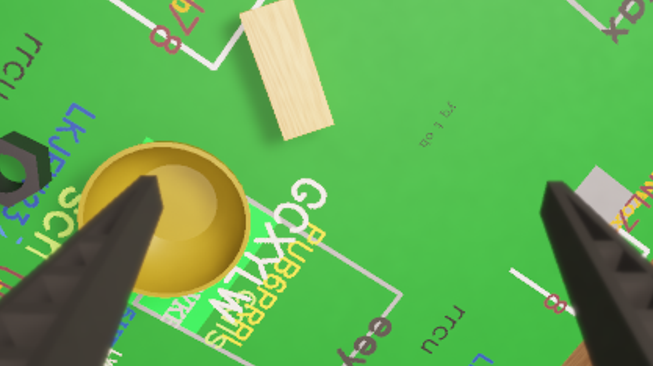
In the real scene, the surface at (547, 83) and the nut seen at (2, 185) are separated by 36.3 centimeters, point to point.
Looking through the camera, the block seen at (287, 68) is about 35.3 centimeters away.
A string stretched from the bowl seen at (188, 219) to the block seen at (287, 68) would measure 12.5 centimeters.
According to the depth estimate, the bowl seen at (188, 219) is 39.6 centimeters from the camera.
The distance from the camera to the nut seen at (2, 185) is 37.2 centimeters.
